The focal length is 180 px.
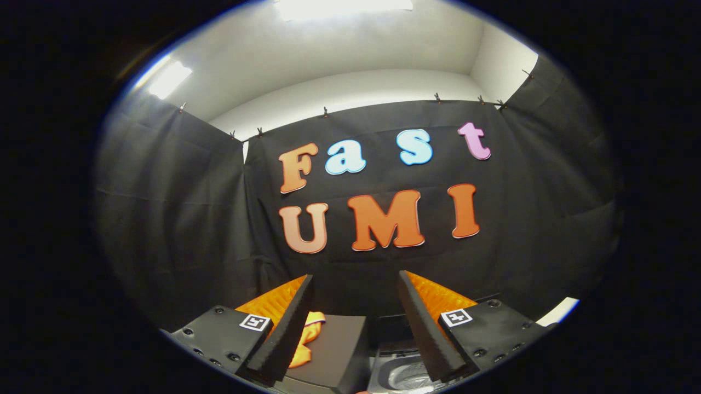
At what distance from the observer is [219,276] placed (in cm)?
66.5

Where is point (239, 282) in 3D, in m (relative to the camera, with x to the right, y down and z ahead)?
(-0.705, 0.582, 0.774)

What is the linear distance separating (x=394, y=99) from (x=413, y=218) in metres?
0.949

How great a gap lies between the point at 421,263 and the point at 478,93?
182.1 centimetres

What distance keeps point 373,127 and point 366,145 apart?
0.162 m

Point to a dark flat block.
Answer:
(333, 345)

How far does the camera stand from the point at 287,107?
4.134 feet

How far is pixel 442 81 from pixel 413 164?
47.43 inches

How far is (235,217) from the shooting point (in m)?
0.896

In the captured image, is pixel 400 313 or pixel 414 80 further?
pixel 414 80

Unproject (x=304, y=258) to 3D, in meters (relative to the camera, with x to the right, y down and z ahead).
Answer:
(-0.300, 0.398, 0.948)

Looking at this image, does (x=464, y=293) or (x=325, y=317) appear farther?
(x=464, y=293)

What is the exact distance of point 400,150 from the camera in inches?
37.21

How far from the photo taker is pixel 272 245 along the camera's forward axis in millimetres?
1003

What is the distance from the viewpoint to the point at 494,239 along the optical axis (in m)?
0.736

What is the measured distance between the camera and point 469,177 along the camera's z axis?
2.724 feet

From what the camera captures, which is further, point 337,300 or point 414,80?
point 414,80

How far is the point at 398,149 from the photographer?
949mm
